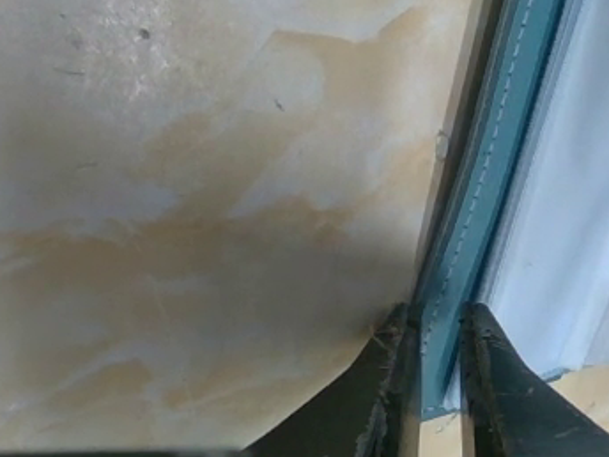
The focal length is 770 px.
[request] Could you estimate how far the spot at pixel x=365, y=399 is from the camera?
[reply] 9.8 cm
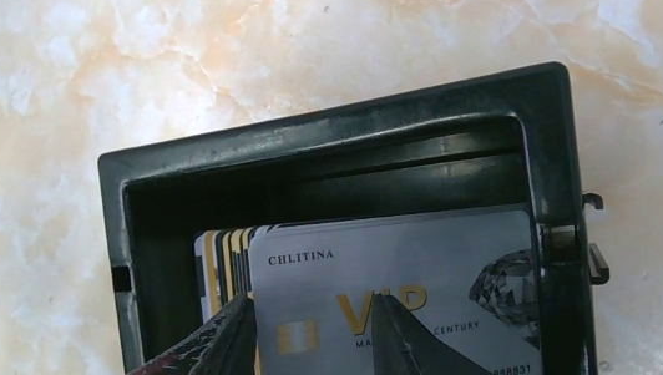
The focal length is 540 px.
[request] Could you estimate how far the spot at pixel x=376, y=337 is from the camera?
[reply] 13.1 cm
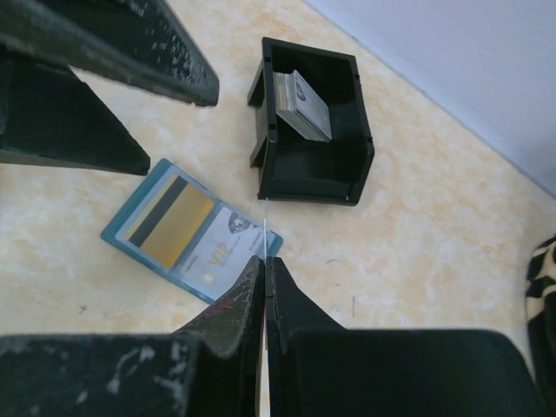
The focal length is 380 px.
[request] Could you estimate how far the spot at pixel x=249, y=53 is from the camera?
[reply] 51.8 cm
